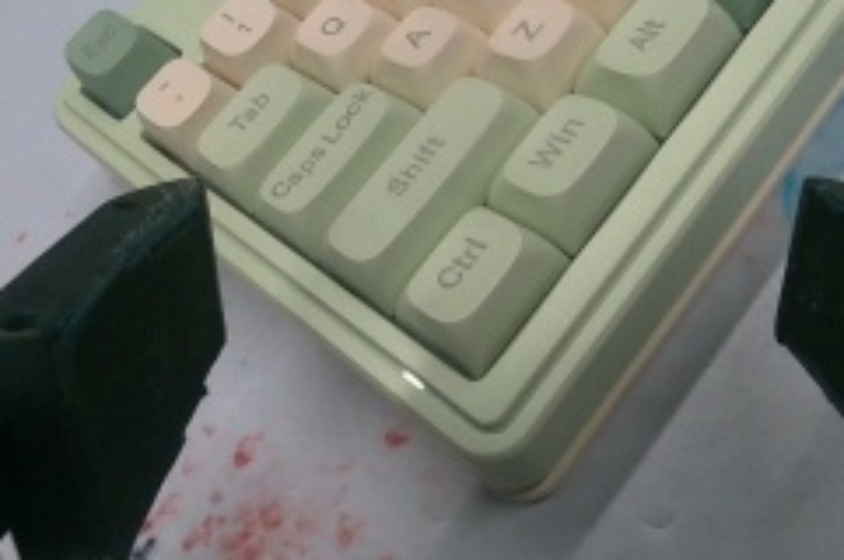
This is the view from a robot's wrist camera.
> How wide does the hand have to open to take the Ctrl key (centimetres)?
Approximately 2.2 cm
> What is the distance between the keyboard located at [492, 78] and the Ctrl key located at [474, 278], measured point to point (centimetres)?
Approximately 4.0 cm
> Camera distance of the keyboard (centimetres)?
Approximately 12.9 cm
